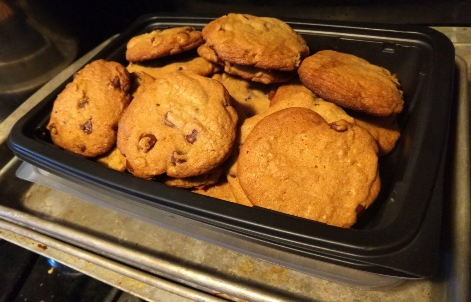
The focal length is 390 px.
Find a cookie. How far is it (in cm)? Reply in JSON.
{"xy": [309, 167], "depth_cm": 22.6}
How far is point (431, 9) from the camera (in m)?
0.325
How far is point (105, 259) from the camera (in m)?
0.252
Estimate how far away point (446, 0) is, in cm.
31.7
